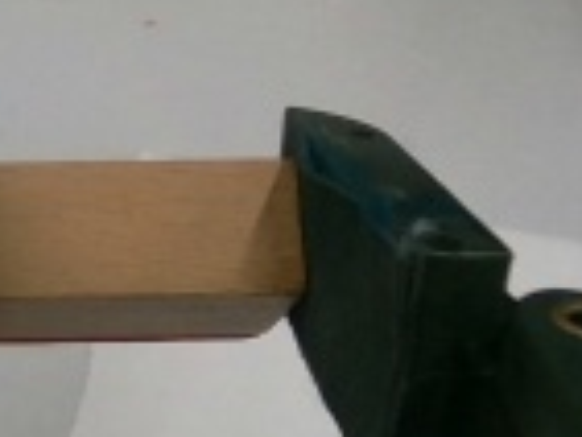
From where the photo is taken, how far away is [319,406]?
0.22 metres

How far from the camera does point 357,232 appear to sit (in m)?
0.09

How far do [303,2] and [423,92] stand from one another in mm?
50

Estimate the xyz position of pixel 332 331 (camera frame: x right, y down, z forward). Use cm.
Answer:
(0.4, 1.1, 9.1)

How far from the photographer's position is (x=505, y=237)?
0.820ft

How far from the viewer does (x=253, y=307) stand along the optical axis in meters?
0.10

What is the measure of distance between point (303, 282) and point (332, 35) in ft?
0.66

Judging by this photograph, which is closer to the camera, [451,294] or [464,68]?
[451,294]

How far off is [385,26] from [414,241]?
220mm

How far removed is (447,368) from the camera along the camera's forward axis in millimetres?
80

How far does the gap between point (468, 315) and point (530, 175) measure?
0.19m

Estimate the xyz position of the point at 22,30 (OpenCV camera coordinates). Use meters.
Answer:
(-0.086, -0.061, 0.280)

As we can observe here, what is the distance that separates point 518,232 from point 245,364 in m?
0.08

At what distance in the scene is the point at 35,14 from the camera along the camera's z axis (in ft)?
0.93

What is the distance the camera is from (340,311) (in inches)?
3.48

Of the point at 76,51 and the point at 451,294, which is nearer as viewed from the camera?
the point at 451,294

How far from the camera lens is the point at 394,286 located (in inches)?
3.08

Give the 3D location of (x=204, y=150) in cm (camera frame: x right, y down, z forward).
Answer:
(-2.5, -1.9, 25.8)

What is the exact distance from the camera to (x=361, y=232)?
0.277ft

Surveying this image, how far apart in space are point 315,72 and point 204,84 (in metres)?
0.03
